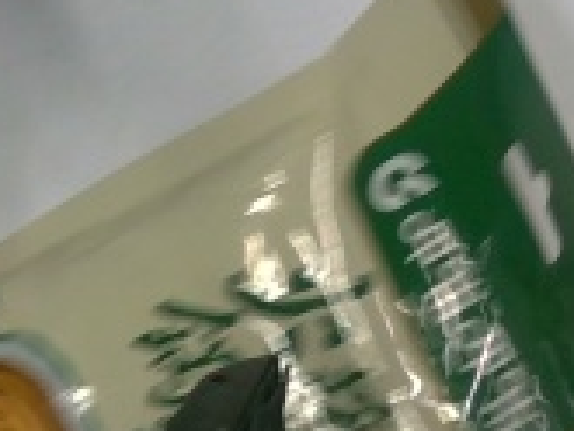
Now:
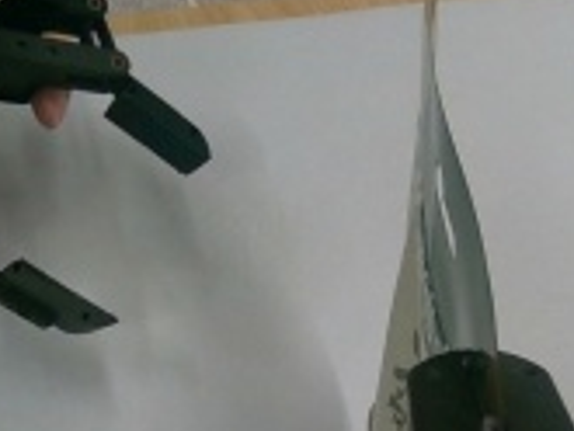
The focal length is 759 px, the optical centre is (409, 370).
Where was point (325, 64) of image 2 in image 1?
out of view
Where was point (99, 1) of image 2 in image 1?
moved
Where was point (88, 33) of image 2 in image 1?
moved
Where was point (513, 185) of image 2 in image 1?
out of view
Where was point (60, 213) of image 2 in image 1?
out of view
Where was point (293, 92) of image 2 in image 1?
out of view
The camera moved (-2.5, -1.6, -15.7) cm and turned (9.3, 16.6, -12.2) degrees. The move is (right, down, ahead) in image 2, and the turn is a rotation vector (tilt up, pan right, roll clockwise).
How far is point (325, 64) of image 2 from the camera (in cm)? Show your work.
Match in image 1: out of view, so can't triangulate
Depth by eye: about 38.5 cm
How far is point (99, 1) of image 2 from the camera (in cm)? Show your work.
Match in image 1: it moved, so can't triangulate
Depth by eye: about 28.4 cm
